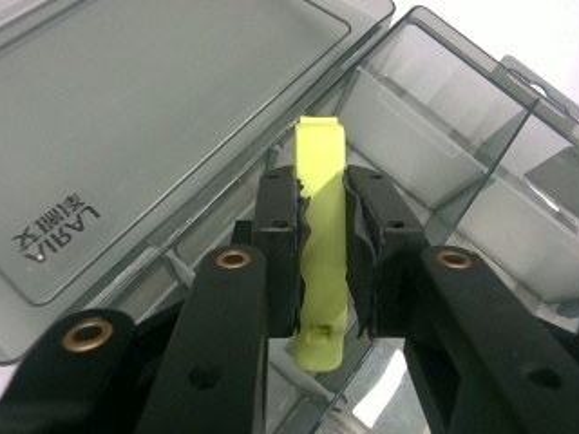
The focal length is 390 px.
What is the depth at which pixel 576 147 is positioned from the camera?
16.2 centimetres

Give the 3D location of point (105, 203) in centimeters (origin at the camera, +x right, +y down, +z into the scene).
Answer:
(-6.9, -0.5, 14.7)

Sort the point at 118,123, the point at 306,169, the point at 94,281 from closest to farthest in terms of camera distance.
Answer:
the point at 306,169, the point at 94,281, the point at 118,123

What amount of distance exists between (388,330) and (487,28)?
221 mm

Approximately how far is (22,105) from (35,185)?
38 mm

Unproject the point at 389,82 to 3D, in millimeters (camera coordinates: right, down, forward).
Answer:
(51, -68, 198)

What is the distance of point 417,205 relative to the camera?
0.177m

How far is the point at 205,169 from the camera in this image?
16.1 centimetres

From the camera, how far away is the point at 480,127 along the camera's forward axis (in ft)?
0.597

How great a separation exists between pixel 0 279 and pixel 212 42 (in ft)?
0.435

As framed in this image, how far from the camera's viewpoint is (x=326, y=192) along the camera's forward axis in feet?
0.313

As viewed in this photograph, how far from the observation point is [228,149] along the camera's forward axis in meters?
0.167

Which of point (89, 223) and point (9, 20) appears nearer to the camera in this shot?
point (89, 223)

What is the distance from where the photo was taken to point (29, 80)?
164 millimetres

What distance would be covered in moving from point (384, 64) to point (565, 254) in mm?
116

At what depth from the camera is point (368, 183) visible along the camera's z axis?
93mm

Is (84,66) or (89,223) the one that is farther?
(84,66)

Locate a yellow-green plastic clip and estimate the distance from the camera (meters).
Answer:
(322,237), 0.096 meters
